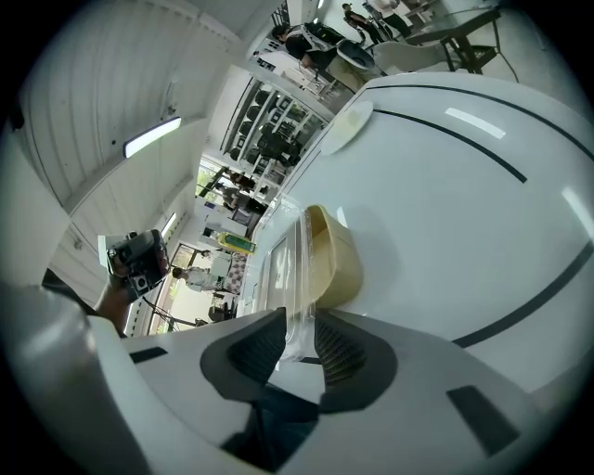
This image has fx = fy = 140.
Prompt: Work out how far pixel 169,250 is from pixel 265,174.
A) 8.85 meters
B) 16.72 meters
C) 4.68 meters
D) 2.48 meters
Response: C

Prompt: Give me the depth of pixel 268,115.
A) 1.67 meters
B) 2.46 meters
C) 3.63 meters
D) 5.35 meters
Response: B

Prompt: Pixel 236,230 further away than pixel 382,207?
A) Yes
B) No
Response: A

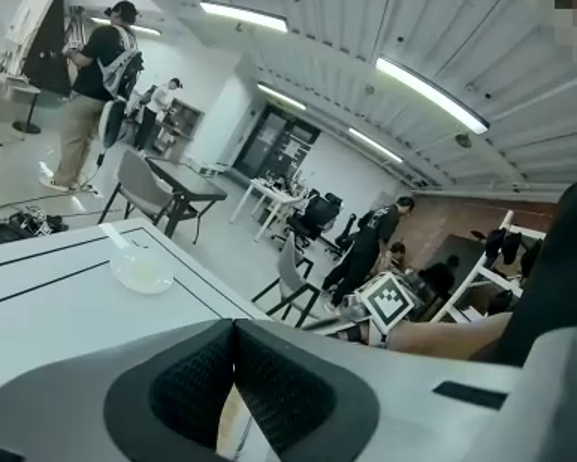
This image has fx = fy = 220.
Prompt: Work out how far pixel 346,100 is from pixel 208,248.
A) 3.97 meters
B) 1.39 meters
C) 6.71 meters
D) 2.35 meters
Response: A

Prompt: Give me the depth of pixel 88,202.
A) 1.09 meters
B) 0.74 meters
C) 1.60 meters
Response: C

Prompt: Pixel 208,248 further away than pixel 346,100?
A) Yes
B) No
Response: B

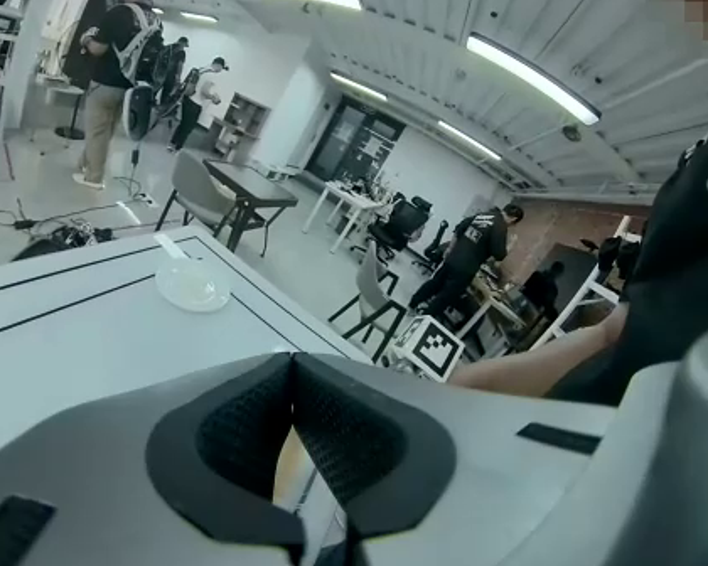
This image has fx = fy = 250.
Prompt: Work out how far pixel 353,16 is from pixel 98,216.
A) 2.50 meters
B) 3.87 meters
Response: B

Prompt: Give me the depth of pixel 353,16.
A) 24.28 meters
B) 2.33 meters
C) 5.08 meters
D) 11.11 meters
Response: B

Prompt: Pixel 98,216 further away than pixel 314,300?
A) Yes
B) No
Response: B

